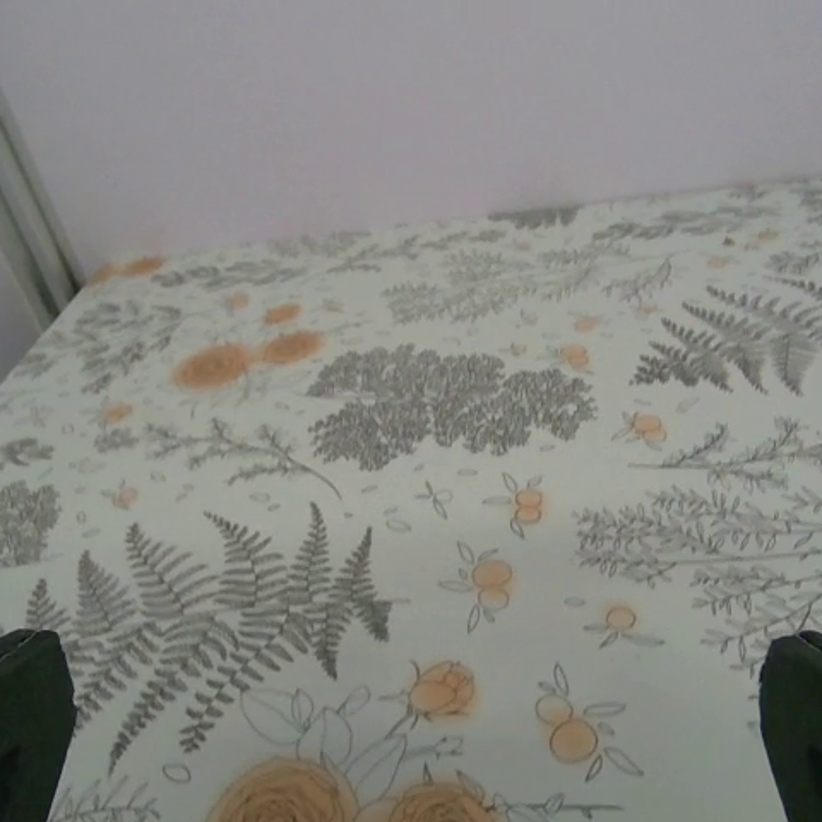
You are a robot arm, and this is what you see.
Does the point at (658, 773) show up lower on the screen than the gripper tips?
yes

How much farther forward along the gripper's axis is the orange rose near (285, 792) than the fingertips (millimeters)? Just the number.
62

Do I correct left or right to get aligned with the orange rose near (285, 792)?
left

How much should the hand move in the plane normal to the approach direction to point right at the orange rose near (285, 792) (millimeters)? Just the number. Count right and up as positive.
[-34, -103]

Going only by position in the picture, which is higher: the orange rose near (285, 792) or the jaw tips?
the jaw tips

